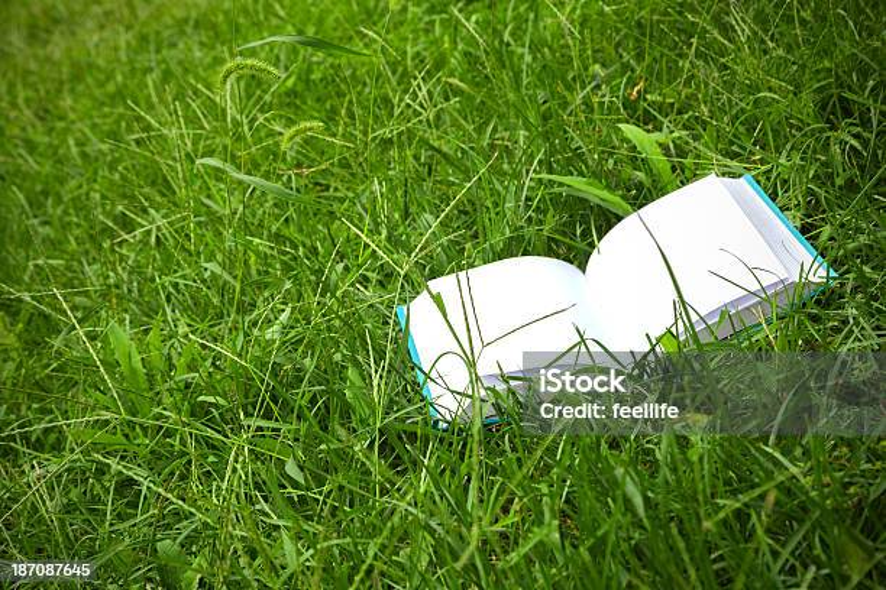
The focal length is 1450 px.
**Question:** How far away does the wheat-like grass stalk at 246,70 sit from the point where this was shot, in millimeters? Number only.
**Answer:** 1080

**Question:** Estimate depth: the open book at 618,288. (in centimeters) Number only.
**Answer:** 104.7

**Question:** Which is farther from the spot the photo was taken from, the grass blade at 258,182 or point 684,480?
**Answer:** grass blade at 258,182

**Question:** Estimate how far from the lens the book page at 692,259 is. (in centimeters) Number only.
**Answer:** 103.8

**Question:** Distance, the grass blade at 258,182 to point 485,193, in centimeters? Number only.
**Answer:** 19.7

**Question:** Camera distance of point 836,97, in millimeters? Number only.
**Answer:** 1160

